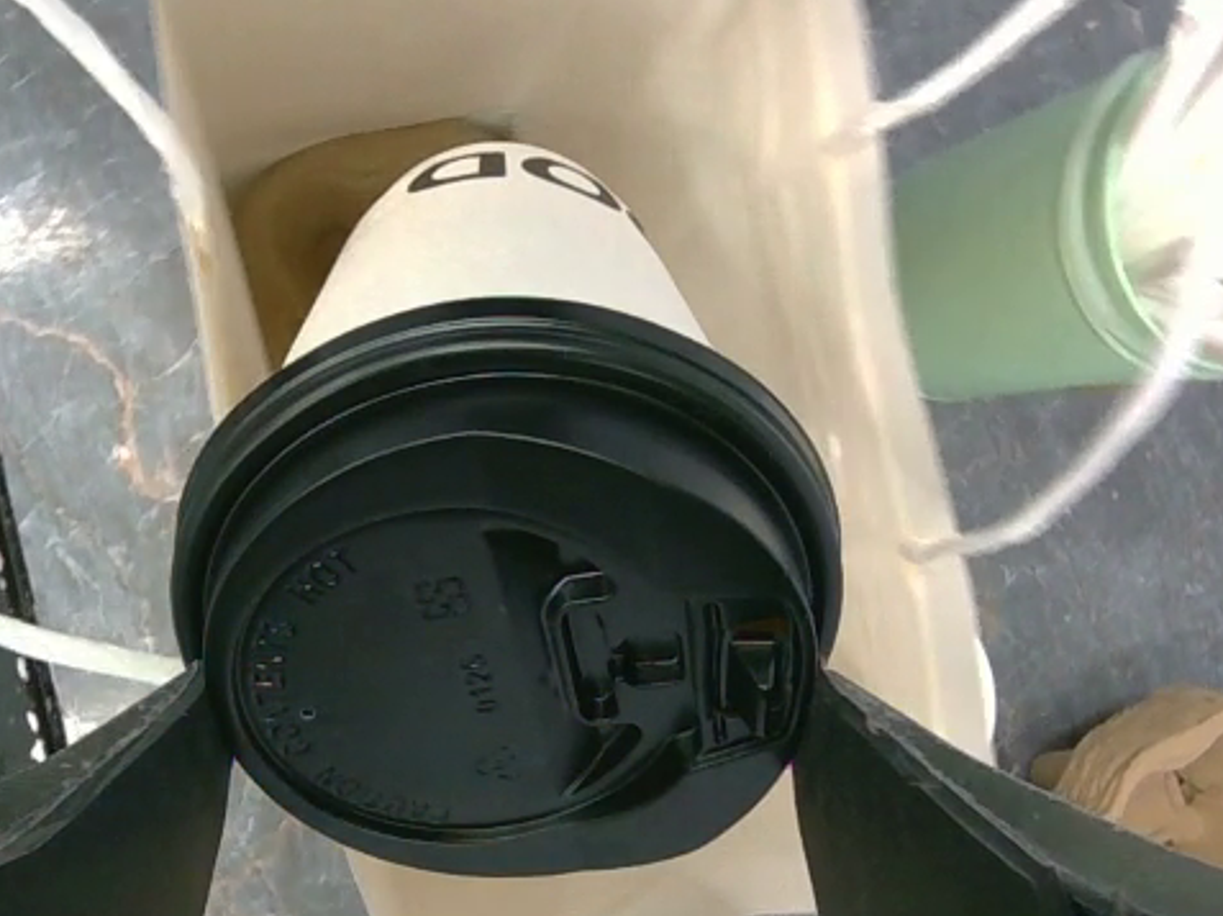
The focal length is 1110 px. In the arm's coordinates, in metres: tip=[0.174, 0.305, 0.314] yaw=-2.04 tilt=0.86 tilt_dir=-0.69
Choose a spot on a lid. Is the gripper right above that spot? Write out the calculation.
Lid: at (508, 545)
Going straight down, the gripper lands at: (511, 692)
Offset right in the image ~ -0.006 m
Offset up in the image ~ 0.021 m
Image right, in the arm's axes = (cos(yaw), sin(yaw)) = (cos(-2.04), sin(-2.04)) = (-0.452, -0.892)
Image up, in the arm's axes = (-sin(yaw), cos(yaw)) = (0.892, -0.452)
Move = offset right * image right + offset up * image up = -0.006 * (-0.452, -0.892) + 0.021 * (0.892, -0.452) = (0.021, -0.004) m
Target = tip + move = (0.174, 0.305) + (0.021, -0.004) = (0.195, 0.301) m
Length of the move = sqrt(0.021**2 + (-0.004)**2) = 0.021 m
Lined up (within 0.02 m)? 0.021 >= 0.02, so no
